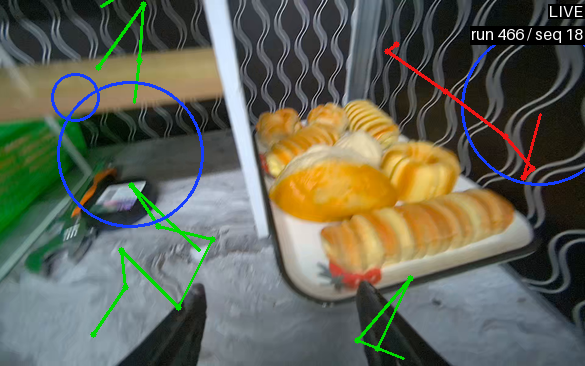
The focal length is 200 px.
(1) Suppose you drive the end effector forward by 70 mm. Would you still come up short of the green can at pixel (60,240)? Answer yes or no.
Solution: yes
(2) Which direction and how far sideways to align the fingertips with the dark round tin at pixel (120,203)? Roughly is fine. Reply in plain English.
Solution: Best guess: 205 mm to the left.
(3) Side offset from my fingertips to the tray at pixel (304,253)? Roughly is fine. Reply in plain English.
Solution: Best guess: 24 mm to the right.
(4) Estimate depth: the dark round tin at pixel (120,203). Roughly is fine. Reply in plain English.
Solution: Maybe 263 mm.
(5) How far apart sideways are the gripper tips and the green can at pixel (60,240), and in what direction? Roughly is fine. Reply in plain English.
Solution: My estimate is 253 mm to the left.
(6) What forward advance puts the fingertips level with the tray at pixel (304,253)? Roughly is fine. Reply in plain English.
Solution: 92 mm ahead.
